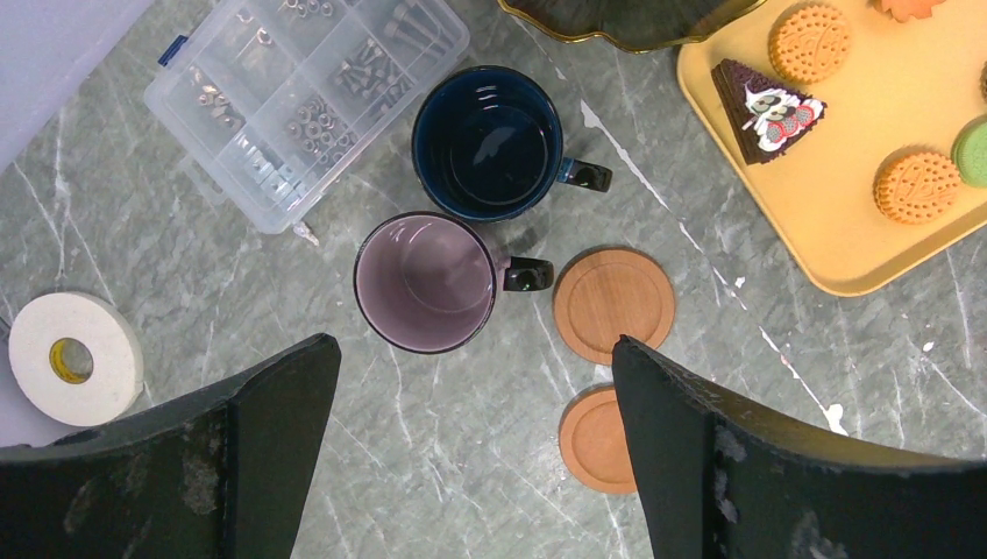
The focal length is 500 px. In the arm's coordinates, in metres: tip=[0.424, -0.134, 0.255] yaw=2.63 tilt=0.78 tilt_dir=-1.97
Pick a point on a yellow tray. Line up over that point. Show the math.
Yellow tray: at (902, 98)
Spot straight below the gripper: (513, 279)
Error right in the picture ≈ 0.255 m
Error up in the picture ≈ 0.121 m
Picture right, in the arm's axes = (cos(yaw), sin(yaw)) = (cos(2.63), sin(2.63)) = (-0.872, 0.490)
Picture up, in the arm's axes = (-sin(yaw), cos(yaw)) = (-0.490, -0.872)
Move = error right · picture right + error up · picture up = 0.255 · (-0.872, 0.490) + 0.121 · (-0.490, -0.872) = (-0.282, 0.019) m
New position = tip + move = (0.424, -0.134) + (-0.282, 0.019) = (0.142, -0.115) m
Distance to move = √((-0.282)² + 0.019²) = 0.283 m
Lined up already (within 0.02 m)? 0.283 ≥ 0.02, so no
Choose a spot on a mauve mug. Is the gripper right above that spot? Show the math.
Mauve mug: at (433, 274)
Spot straight below the gripper: (513, 279)
Error right in the picture ≈ -0.067 m
Error up in the picture ≈ -0.005 m
Picture right, in the arm's axes = (cos(yaw), sin(yaw)) = (cos(2.63), sin(2.63)) = (-0.872, 0.490)
Picture up, in the arm's axes = (-sin(yaw), cos(yaw)) = (-0.490, -0.872)
Move = error right · picture right + error up · picture up = -0.067 · (-0.872, 0.490) + (-0.005) · (-0.490, -0.872) = (0.061, -0.028) m
New position = tip + move = (0.424, -0.134) + (0.061, -0.028) = (0.485, -0.162) m
Distance to move = √(0.061² + (-0.028)²) = 0.067 m
Lined up (within 0.02 m)? 0.067 ≥ 0.02, so no
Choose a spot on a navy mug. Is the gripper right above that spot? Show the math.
Navy mug: at (488, 157)
Spot straight below the gripper: (513, 279)
Error right in the picture ≈ -0.026 m
Error up in the picture ≈ 0.083 m
Picture right, in the arm's axes = (cos(yaw), sin(yaw)) = (cos(2.63), sin(2.63)) = (-0.872, 0.490)
Picture up, in the arm's axes = (-sin(yaw), cos(yaw)) = (-0.490, -0.872)
Move = error right · picture right + error up · picture up = -0.026 · (-0.872, 0.490) + 0.083 · (-0.490, -0.872) = (-0.018, -0.085) m
New position = tip + move = (0.424, -0.134) + (-0.018, -0.085) = (0.406, -0.219) m
Distance to move = √((-0.018)² + (-0.085)²) = 0.087 m
Lined up (within 0.02 m)? 0.087 ≥ 0.02, so no
